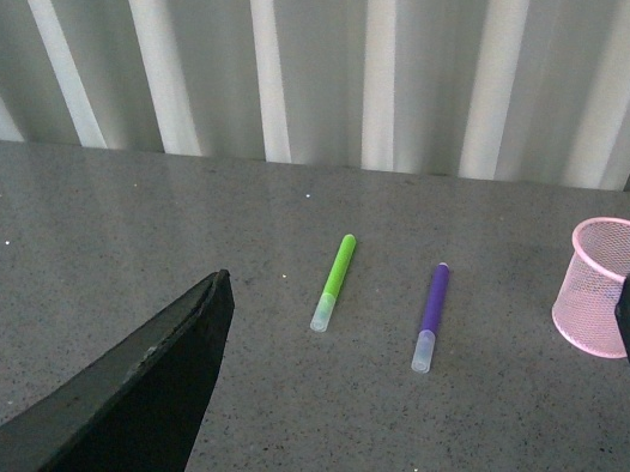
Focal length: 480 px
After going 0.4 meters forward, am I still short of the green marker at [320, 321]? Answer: no
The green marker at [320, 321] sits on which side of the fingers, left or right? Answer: left
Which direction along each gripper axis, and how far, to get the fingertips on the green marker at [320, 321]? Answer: 0.061 meters left, 0.255 meters down and 0.245 meters forward
